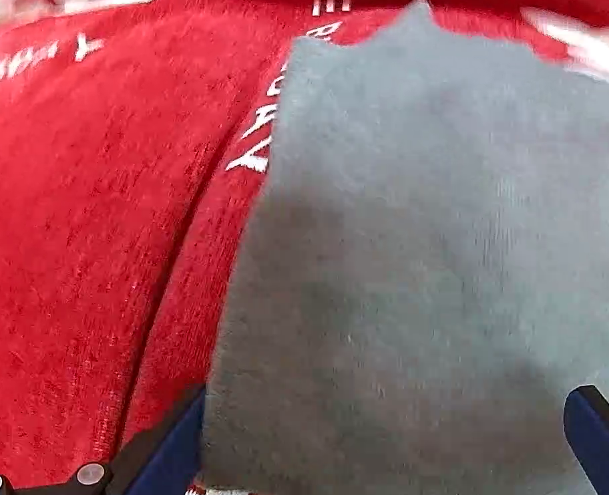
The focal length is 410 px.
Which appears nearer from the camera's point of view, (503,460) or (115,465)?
(115,465)

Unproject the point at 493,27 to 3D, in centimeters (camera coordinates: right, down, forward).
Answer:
(14.3, -18.2, 27.5)

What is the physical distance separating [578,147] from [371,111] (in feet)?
0.348

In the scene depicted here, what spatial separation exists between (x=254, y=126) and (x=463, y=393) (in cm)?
17.8

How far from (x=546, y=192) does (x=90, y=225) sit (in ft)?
0.699

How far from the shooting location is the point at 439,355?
0.405 feet

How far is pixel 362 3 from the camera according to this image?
11.49 inches

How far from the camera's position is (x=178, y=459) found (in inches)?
3.48

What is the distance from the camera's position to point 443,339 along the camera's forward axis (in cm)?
12.6

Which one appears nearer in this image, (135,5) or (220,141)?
(220,141)

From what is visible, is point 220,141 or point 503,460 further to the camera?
point 220,141

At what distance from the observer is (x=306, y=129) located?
0.173m

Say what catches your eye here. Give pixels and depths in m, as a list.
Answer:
- grey cloth (521, 246): 0.142 m
- red printed blanket (53, 246): 0.178 m

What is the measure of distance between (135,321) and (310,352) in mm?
84

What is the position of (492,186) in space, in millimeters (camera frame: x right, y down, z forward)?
(76, -26, 156)

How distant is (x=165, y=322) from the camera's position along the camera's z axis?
165mm

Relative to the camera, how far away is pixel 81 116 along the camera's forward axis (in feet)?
0.741

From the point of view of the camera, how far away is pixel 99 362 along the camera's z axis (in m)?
0.153
